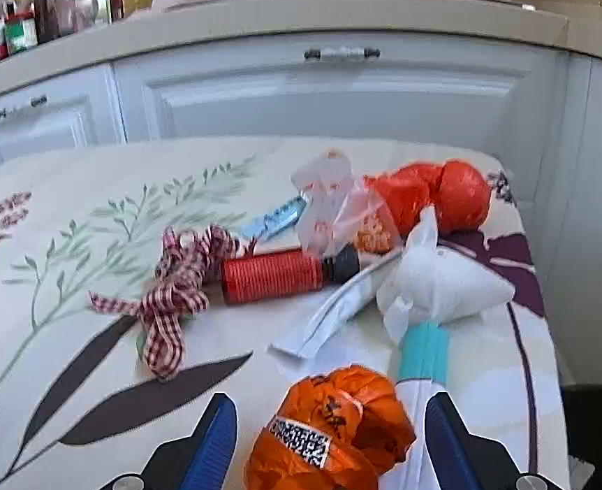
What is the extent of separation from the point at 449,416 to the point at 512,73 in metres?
0.725

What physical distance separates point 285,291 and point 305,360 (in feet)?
0.142

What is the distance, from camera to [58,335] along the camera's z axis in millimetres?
206

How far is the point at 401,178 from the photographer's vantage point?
9.50 inches

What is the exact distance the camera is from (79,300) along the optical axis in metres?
0.233

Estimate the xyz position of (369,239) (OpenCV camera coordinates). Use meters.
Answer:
(0.035, -0.003, 0.217)

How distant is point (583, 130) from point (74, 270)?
763mm

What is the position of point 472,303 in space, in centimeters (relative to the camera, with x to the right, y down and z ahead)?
(7.5, 2.4, 17.7)

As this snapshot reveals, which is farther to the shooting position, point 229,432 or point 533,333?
point 533,333

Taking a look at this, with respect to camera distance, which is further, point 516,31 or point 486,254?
point 516,31

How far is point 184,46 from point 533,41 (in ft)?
1.899

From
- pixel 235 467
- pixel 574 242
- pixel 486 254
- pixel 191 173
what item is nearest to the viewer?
pixel 235 467

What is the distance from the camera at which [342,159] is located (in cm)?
20.3

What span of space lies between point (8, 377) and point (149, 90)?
2.004 feet

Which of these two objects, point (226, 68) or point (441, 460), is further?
point (226, 68)

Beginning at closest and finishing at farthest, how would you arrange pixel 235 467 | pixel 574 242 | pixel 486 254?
pixel 235 467 < pixel 486 254 < pixel 574 242

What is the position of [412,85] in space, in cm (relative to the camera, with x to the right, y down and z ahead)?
(18.0, -26.9, 67.0)

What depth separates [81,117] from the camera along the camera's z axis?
686 millimetres

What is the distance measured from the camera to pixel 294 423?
4.30 inches

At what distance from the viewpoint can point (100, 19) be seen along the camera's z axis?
2.431 feet

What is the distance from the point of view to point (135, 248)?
0.282 metres

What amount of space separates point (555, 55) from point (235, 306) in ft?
2.387

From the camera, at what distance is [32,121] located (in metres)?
0.680
